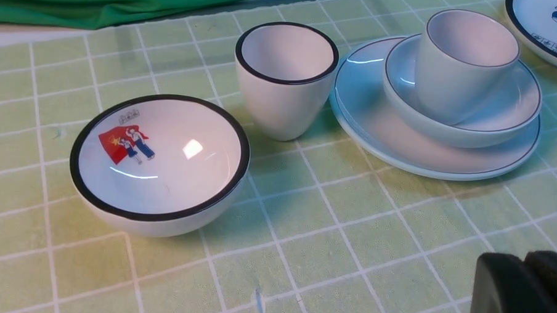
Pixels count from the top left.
- If we moved the bowl @ 161,151 instead of the camera, which way sideways would it need to go to be horizontally centred in the photo?
- right
- is the cup @ 284,52 less than 10cm across
Yes or no?
- yes
- Regarding the picture, is the cup @ 284,52 down or up from the bowl @ 161,151?
- up
